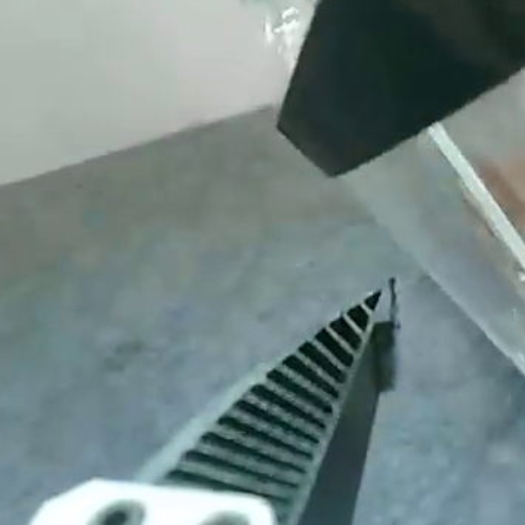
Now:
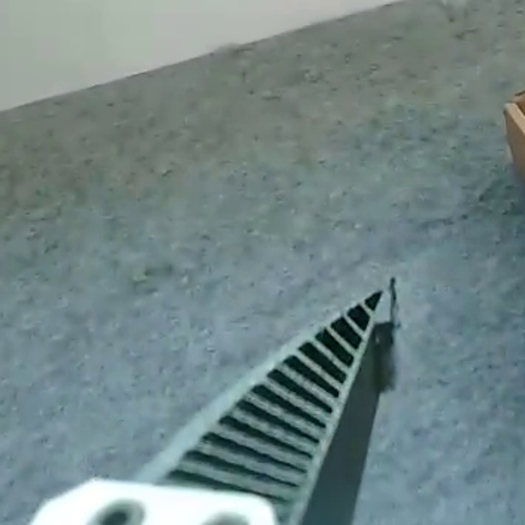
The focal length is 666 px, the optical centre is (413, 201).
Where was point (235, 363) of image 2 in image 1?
hidden
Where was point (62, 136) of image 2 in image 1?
[33, 218]
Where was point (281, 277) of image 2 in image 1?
[249, 347]
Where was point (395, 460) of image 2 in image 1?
[366, 518]
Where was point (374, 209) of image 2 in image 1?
[337, 278]
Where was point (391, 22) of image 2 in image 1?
hidden
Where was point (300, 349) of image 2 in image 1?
on the gripper
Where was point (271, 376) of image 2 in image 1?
on the gripper
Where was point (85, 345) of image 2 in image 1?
[58, 421]
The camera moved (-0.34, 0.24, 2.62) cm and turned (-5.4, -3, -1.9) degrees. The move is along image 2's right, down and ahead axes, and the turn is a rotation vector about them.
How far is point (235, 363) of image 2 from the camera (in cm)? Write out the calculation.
In image 1: hidden, so can't triangulate
Depth ≈ 28.1 cm
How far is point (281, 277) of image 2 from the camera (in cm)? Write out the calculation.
In image 1: (249, 347)
Lens distortion: small
Corrected for the turn = (249, 347) rotated by (5.4, 3, 1.9) degrees = (284, 276)
Disparity in x = 284 - 281 = 3 px, too small to triangulate
Depth ≈ 31.0 cm
